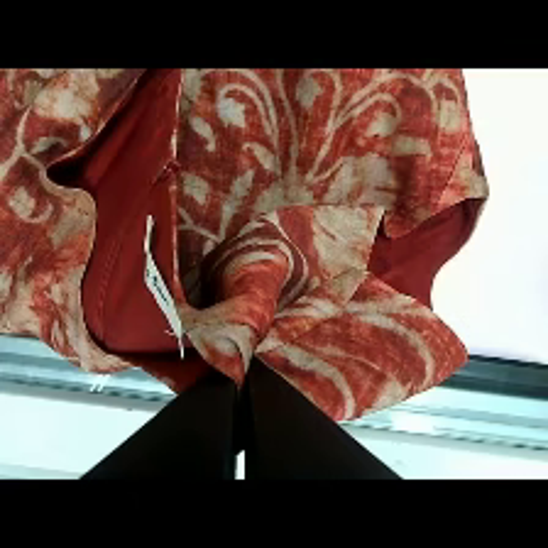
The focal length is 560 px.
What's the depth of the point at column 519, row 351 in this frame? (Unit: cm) 38.9 cm
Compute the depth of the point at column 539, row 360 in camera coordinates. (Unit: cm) 39.0 cm
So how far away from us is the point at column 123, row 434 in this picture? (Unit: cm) 42.8 cm
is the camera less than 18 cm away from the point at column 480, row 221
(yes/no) no
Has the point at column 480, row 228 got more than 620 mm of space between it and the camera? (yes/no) no
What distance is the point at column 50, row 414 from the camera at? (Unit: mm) 428 mm
